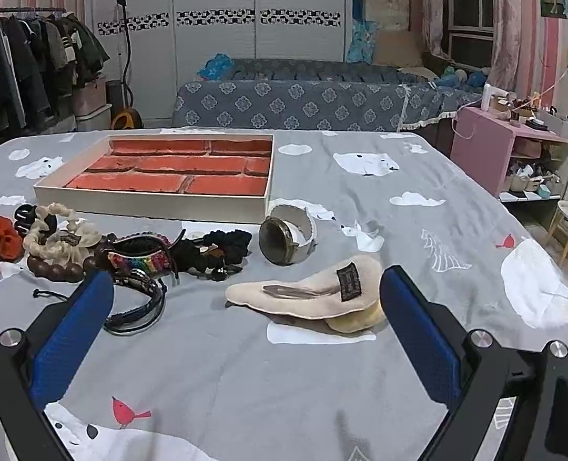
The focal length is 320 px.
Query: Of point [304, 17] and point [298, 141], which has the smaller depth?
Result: point [298, 141]
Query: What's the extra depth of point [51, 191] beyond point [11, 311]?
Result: about 143 millimetres
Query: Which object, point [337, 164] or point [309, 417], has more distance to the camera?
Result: point [337, 164]
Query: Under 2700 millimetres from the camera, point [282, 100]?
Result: yes
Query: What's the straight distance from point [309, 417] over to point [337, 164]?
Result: about 409 millimetres
